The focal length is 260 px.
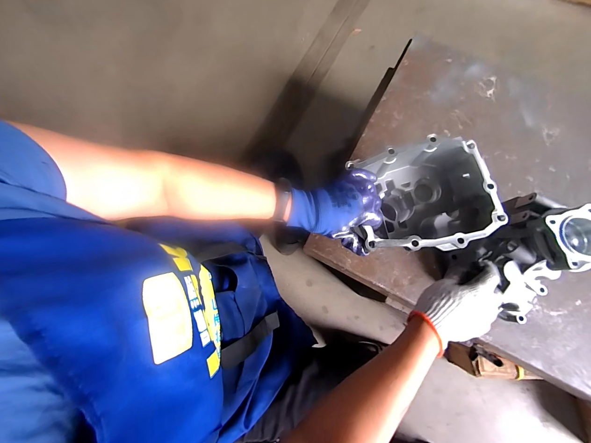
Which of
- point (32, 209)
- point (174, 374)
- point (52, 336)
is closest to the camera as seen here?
point (52, 336)

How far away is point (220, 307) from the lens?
0.387 meters

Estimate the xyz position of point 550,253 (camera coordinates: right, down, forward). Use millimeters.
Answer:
(428, 55, 438)

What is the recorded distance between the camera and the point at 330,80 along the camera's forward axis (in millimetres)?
1188

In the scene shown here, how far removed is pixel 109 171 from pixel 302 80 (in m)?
1.130

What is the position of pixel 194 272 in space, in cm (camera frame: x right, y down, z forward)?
(-12.5, 6.3, 32.3)

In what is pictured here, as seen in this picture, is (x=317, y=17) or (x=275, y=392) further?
(x=317, y=17)

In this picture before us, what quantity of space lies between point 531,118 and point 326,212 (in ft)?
2.283

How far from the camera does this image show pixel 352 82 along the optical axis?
1.158 metres

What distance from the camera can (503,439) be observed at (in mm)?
845

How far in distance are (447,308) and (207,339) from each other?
299 mm

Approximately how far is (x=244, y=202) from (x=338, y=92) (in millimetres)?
994

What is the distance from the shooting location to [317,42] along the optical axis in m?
1.270

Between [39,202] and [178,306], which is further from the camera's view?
[178,306]

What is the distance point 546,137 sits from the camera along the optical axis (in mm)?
677

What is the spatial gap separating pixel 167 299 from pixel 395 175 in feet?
1.510

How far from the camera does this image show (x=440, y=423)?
848 millimetres

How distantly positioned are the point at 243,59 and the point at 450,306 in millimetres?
1302

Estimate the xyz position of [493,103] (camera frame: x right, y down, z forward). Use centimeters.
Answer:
(53.5, -32.0, 70.6)

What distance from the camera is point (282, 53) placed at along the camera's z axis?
120.1cm

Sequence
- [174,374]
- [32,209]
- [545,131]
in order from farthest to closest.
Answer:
[545,131] > [174,374] > [32,209]

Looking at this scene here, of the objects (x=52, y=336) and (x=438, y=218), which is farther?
(x=438, y=218)

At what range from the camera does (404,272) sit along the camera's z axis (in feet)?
1.967
